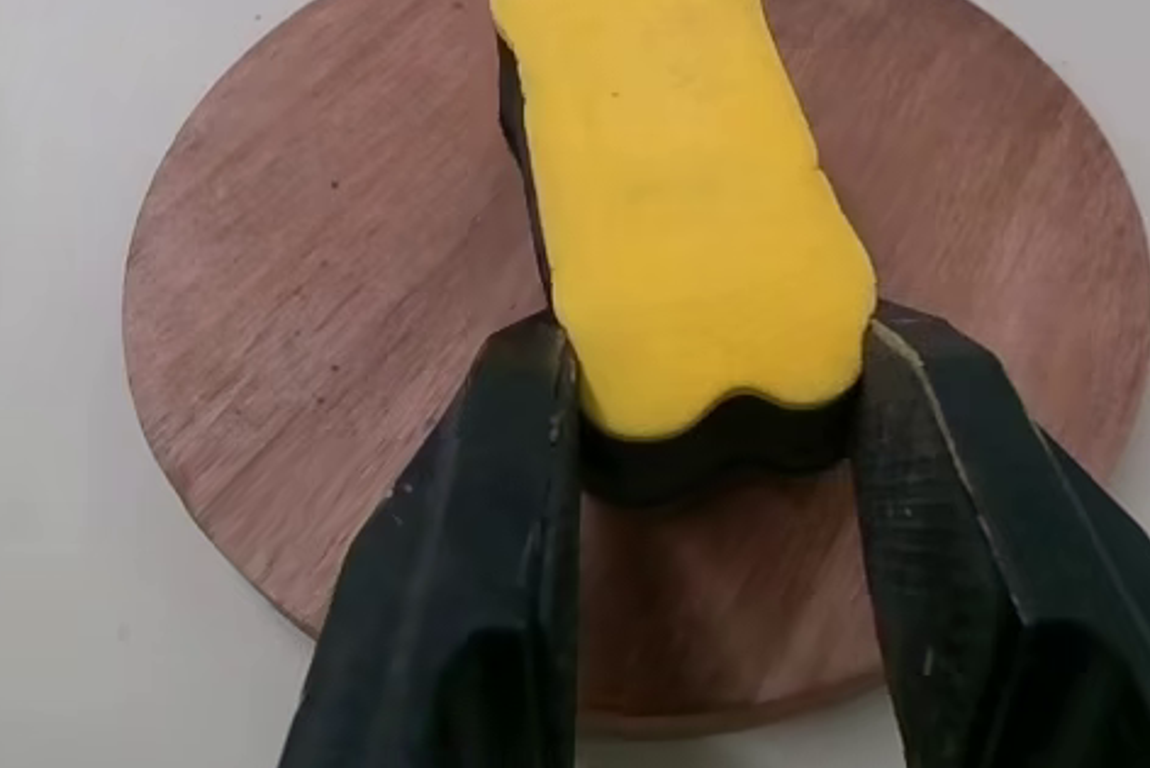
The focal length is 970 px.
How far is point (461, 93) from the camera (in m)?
0.150
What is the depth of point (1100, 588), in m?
0.060
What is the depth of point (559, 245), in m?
0.097
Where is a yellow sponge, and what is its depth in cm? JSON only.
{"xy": [707, 262], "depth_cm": 9.4}
